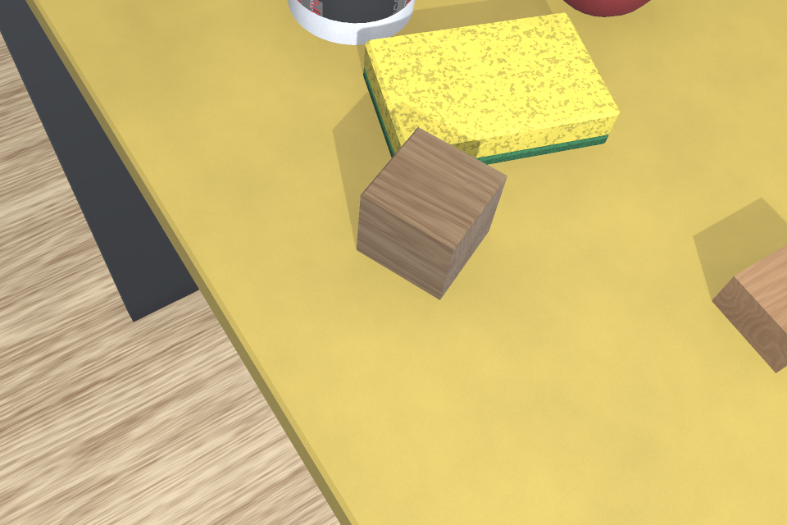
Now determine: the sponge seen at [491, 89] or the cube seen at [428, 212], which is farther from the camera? sponge
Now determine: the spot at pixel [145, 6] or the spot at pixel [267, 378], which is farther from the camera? spot at pixel [145, 6]
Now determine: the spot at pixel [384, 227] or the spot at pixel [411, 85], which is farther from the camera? spot at pixel [411, 85]
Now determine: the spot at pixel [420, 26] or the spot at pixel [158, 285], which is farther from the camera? spot at pixel [158, 285]
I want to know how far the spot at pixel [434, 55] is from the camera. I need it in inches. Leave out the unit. 15.2
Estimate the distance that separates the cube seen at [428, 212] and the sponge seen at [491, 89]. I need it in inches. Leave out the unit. 3.7
